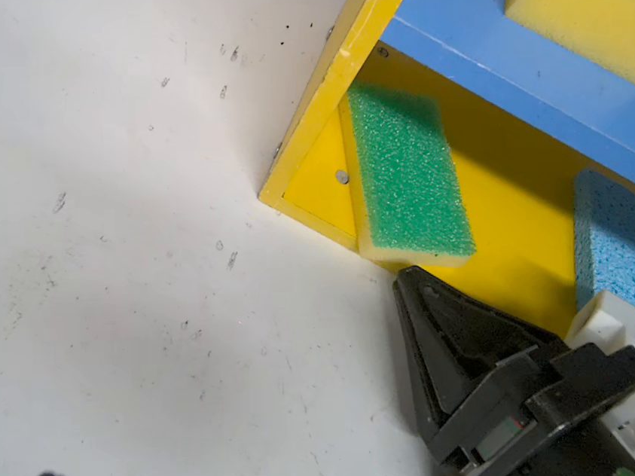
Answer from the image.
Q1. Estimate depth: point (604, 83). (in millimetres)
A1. Point (604, 83) sits about 231 mm away.

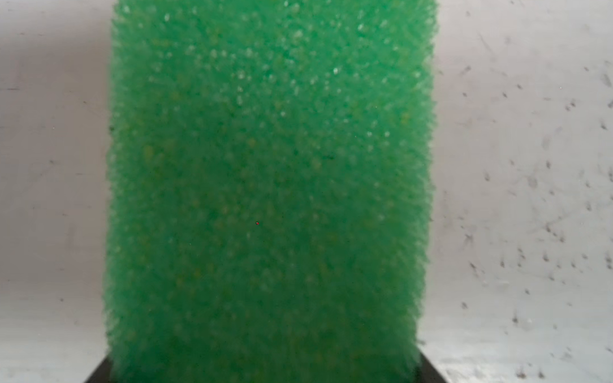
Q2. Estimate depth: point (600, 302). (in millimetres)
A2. Point (600, 302) sits about 158 mm away.

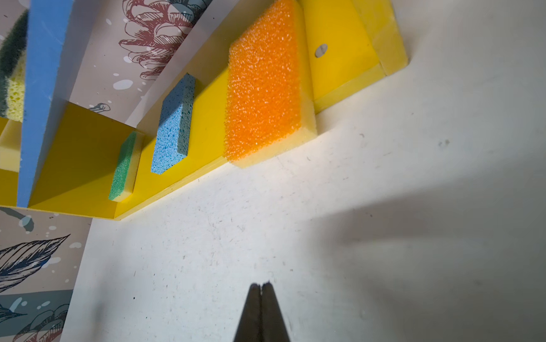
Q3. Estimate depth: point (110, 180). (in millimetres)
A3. Point (110, 180) sits about 415 mm away.

